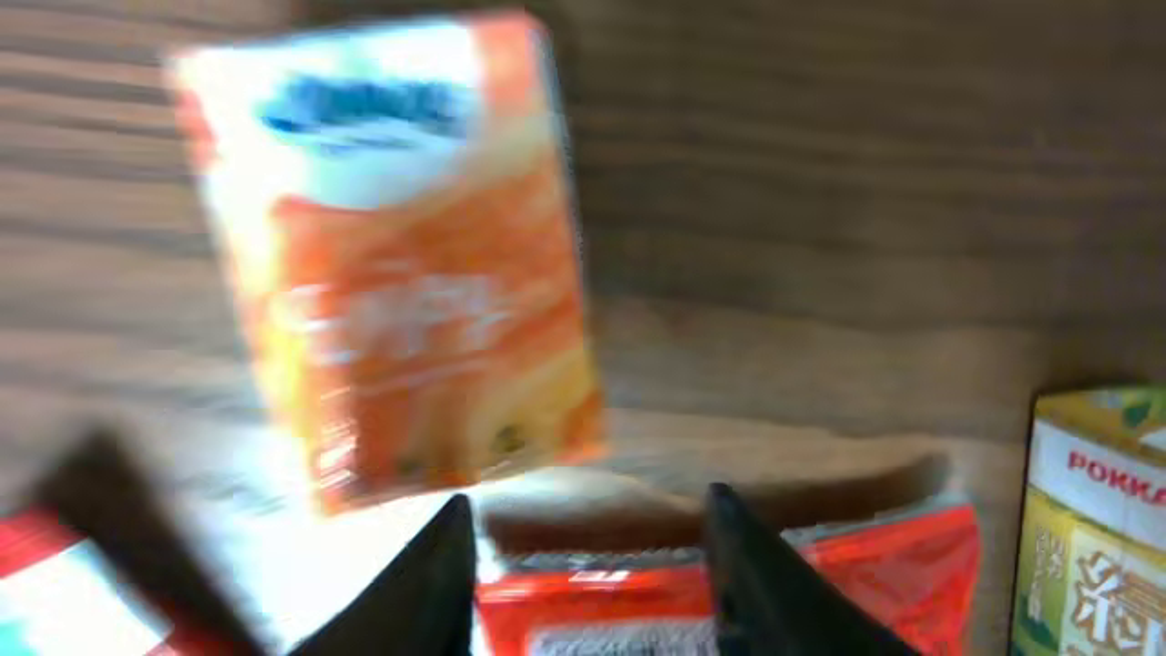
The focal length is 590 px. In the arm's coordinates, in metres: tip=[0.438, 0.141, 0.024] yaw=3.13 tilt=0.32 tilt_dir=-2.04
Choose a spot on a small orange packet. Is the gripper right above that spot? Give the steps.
Small orange packet: at (410, 257)
Going straight down, the gripper lands at: (554, 463)
Gap right in the image ≈ -0.026 m
Gap up in the image ≈ 0.045 m
Image right, in the arm's axes = (cos(yaw), sin(yaw)) = (cos(3.13), sin(3.13)) = (-1.000, 0.012)
Image up, in the arm's axes = (-sin(yaw), cos(yaw)) = (-0.012, -1.000)
Move = gap right × image right + gap up × image up = -0.026 × (-1.000, 0.012) + 0.045 × (-0.012, -1.000) = (0.025, -0.045) m
New position = tip + move = (0.438, 0.141) + (0.025, -0.045) = (0.463, 0.096) m
Distance to move = √(0.025² + (-0.045)²) = 0.051 m
Lined up (within 0.02 m)? 0.051 ≥ 0.02, so no
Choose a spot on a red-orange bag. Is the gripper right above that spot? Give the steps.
Red-orange bag: at (638, 598)
Going straight down, the gripper lands at: (554, 463)
Gap right in the image ≈ 0.015 m
Gap up in the image ≈ -0.024 m
Image right, in the arm's axes = (cos(yaw), sin(yaw)) = (cos(3.13), sin(3.13)) = (-1.000, 0.012)
Image up, in the arm's axes = (-sin(yaw), cos(yaw)) = (-0.012, -1.000)
Move = gap right × image right + gap up × image up = 0.015 × (-1.000, 0.012) + (-0.024) × (-0.012, -1.000) = (-0.015, 0.024) m
New position = tip + move = (0.438, 0.141) + (-0.015, 0.024) = (0.423, 0.165) m
Distance to move = √((-0.015)² + 0.024²) = 0.028 m
Lined up (within 0.02 m)? 0.028 ≥ 0.02, so no
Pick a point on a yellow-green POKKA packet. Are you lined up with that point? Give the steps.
Yellow-green POKKA packet: at (1103, 531)
Going straight down, the gripper lands at: (554, 463)
Gap right in the image ≈ 0.116 m
Gap up in the image ≈ -0.014 m
Image right, in the arm's axes = (cos(yaw), sin(yaw)) = (cos(3.13), sin(3.13)) = (-1.000, 0.012)
Image up, in the arm's axes = (-sin(yaw), cos(yaw)) = (-0.012, -1.000)
Move = gap right × image right + gap up × image up = 0.116 × (-1.000, 0.012) + (-0.014) × (-0.012, -1.000) = (-0.116, 0.015) m
New position = tip + move = (0.438, 0.141) + (-0.116, 0.015) = (0.322, 0.156) m
Distance to move = √((-0.116)² + 0.015²) = 0.117 m
Lined up (within 0.02 m)? 0.117 ≥ 0.02, so no
